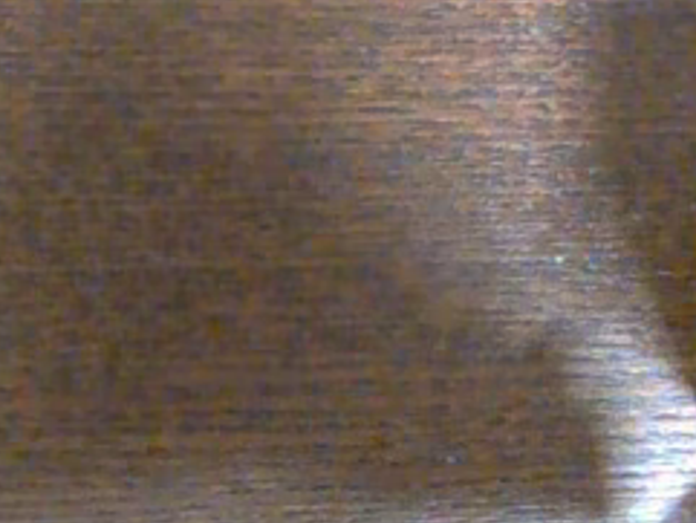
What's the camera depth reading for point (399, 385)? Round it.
Its depth is about 5 inches.
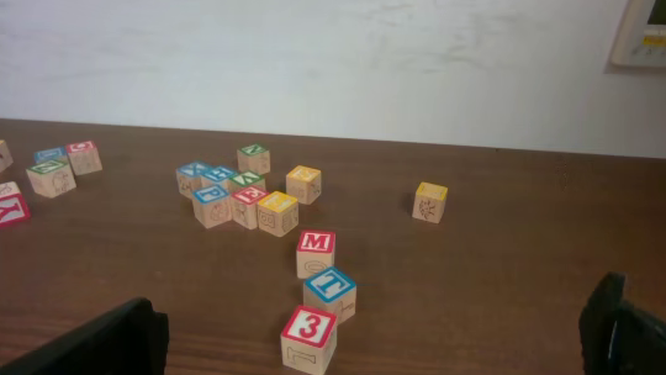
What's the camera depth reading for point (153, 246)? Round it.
Its depth is about 16 inches.
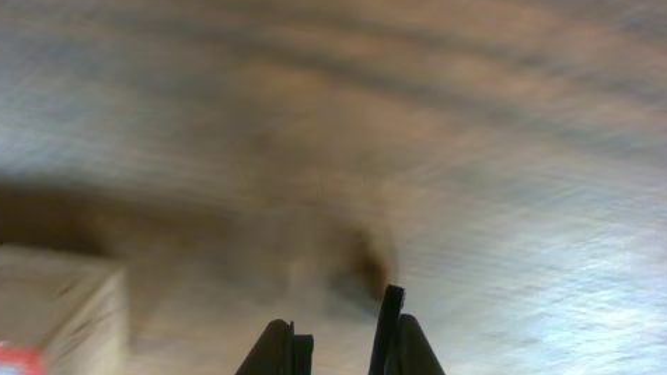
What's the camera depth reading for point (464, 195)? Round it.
Its depth is about 4 inches.
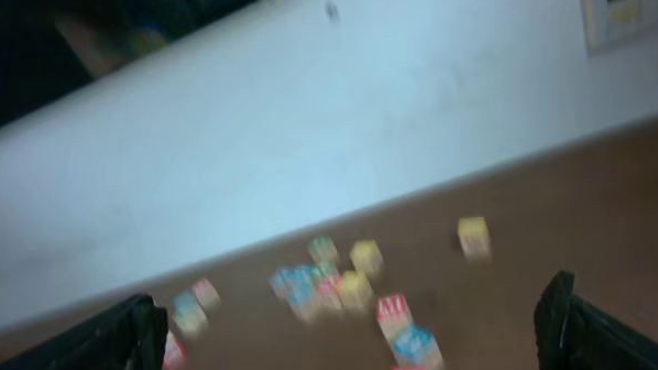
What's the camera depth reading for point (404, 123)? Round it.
Its depth is about 24 inches.
